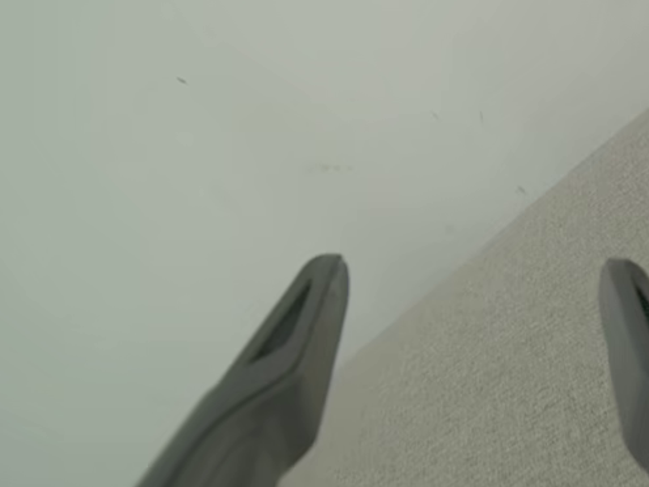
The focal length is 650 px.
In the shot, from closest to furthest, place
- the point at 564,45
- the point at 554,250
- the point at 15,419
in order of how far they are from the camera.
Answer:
1. the point at 554,250
2. the point at 564,45
3. the point at 15,419

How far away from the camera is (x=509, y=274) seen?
364 millimetres

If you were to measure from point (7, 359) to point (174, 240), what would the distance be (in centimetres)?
30.7

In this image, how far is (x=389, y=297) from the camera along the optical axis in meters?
0.778

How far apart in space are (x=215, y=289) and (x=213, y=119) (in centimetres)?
21.7

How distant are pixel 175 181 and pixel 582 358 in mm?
552

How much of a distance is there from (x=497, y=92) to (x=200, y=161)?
0.316 metres

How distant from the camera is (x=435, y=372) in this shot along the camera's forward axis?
36.2 centimetres

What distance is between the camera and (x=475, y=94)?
61.9 centimetres

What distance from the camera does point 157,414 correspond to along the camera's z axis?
3.100ft

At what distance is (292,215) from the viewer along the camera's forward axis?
73.2cm

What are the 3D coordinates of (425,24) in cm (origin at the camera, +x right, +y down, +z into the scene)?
(9.1, -20.6, 59.0)

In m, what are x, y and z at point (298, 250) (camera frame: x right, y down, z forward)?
(-0.028, 0.008, 0.756)

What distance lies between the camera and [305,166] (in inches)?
27.44

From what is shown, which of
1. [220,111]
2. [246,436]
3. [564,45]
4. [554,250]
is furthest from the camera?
[220,111]

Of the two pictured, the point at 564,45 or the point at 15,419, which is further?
the point at 15,419

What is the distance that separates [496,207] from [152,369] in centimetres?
48.8

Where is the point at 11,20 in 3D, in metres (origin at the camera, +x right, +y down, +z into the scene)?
(-0.289, -0.210, 0.660)

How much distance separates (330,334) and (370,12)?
0.546 meters

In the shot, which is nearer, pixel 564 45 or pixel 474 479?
pixel 474 479

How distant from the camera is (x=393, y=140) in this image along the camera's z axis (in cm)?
66.3

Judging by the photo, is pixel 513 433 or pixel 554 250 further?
pixel 554 250

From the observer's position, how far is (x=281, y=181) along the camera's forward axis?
711mm
